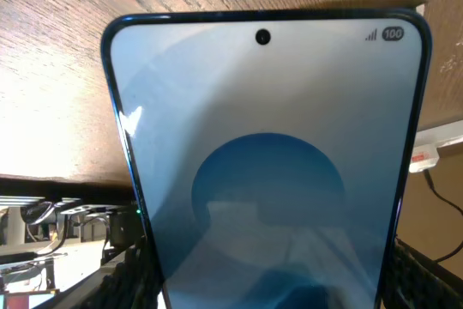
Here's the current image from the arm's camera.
range to the phone @ (267, 98) from gripper tips (meters): 0.055
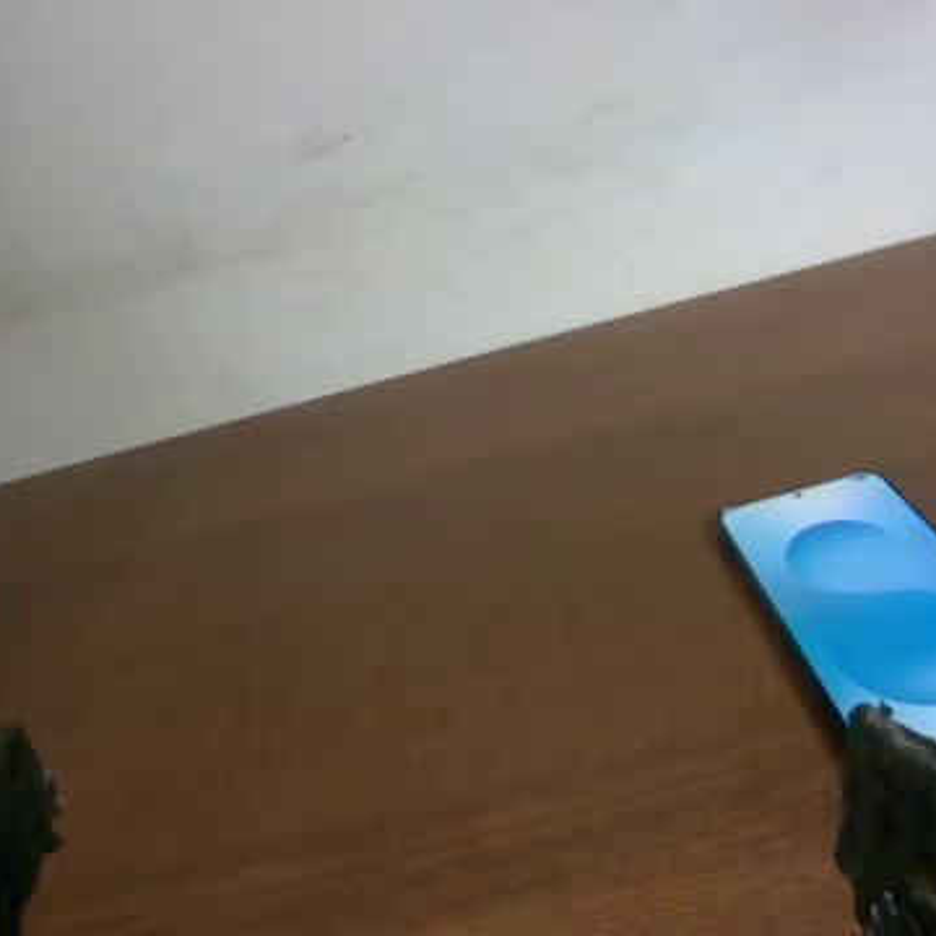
range to the phone @ (911, 638) from gripper tips (meters): 0.259
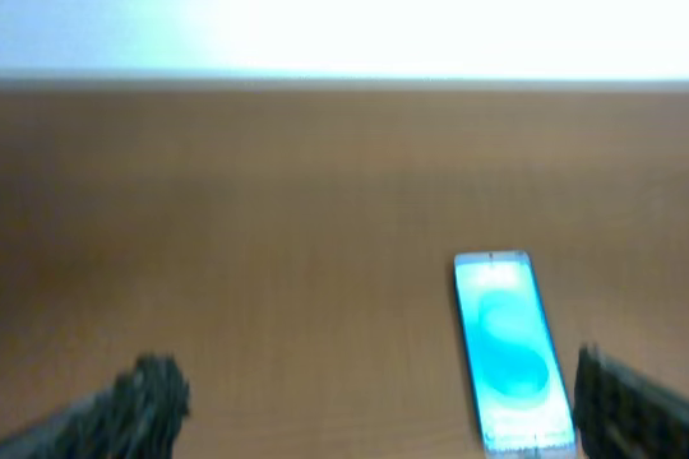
range to the phone @ (518, 389) from gripper tips (meters): 0.277
